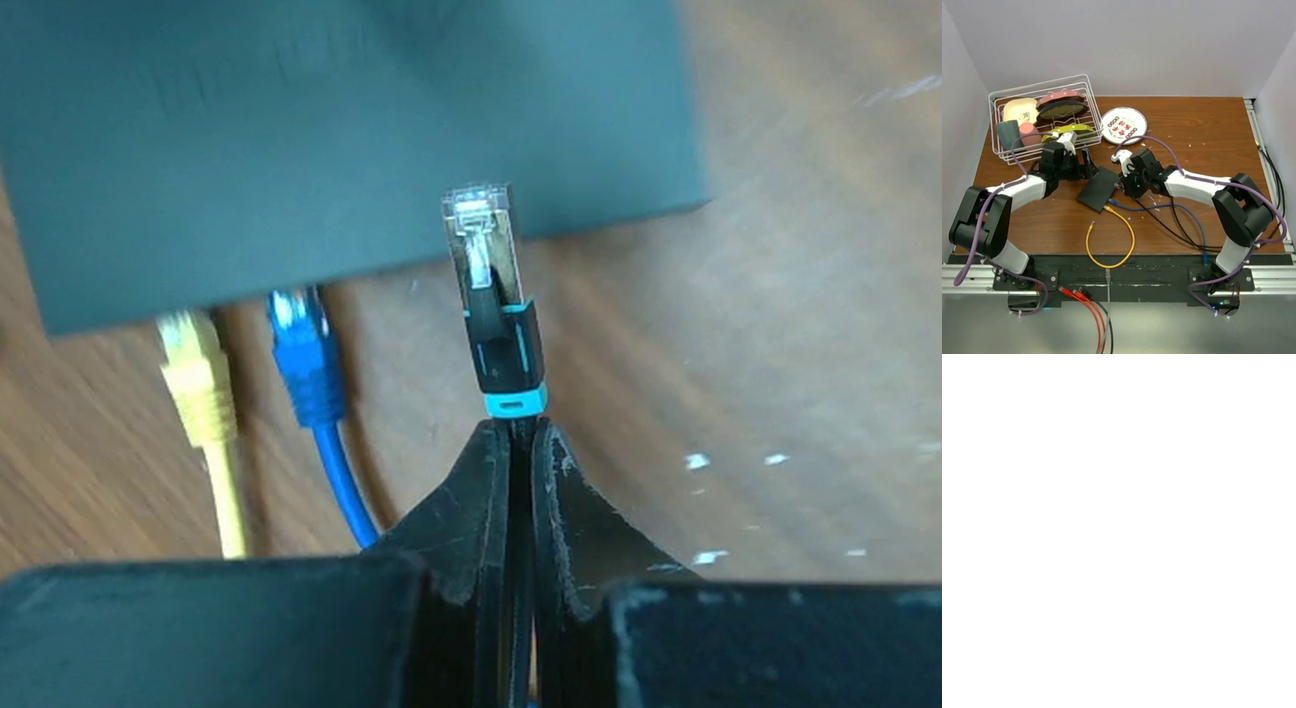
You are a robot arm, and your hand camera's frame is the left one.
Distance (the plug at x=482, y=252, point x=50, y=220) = 11.4 cm.
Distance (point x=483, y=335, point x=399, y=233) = 4.4 cm.
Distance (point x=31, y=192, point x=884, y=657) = 19.6 cm.
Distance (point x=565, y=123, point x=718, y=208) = 4.7 cm.
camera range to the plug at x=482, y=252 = 12.4 cm.
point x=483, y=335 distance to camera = 12.8 cm.
